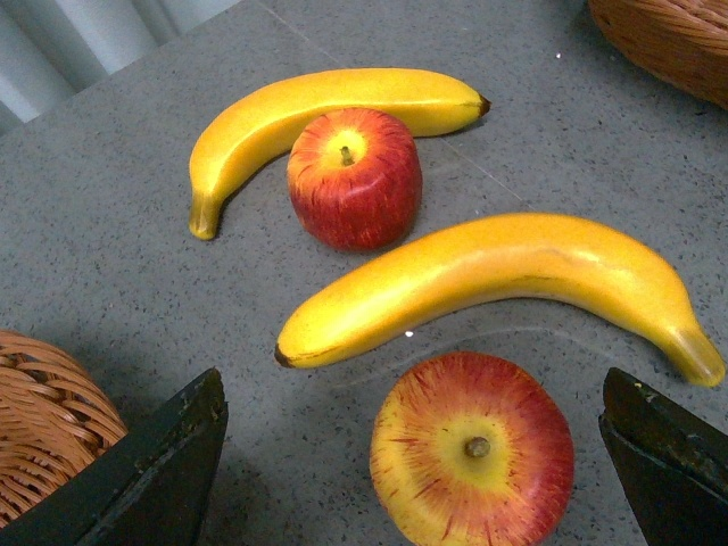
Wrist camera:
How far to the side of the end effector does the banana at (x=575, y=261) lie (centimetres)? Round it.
8 right
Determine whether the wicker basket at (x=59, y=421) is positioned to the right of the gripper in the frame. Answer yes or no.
No
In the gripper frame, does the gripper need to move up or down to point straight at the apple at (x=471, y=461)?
down
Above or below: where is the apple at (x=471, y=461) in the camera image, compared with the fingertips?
Below
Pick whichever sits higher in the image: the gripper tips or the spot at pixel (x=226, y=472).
The gripper tips
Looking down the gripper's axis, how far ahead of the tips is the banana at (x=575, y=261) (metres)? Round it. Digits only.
0.10
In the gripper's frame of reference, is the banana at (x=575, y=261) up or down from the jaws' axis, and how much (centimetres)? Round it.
2 down
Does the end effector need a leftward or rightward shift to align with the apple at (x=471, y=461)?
right
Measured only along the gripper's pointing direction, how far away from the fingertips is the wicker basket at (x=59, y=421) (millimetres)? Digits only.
38
